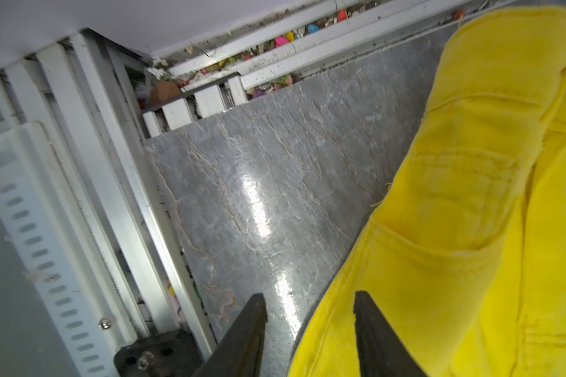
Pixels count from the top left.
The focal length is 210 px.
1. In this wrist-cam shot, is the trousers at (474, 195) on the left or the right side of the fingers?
right
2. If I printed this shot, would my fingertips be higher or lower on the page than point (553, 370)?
higher
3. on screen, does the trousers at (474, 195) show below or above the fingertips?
above
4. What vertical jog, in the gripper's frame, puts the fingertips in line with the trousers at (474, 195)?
up by 0.042 m
